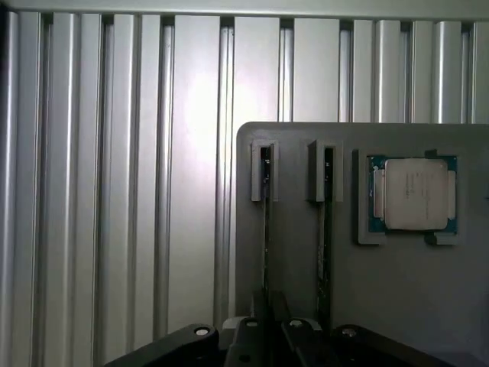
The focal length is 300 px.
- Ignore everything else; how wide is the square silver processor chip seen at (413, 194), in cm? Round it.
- I'd estimate 4 centimeters.
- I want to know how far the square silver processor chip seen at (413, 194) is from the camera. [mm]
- I'd estimate 176 millimeters.
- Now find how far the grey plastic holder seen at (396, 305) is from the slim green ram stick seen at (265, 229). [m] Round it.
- roughly 0.10 meters
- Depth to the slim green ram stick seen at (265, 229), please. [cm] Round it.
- I'd estimate 19 centimeters.
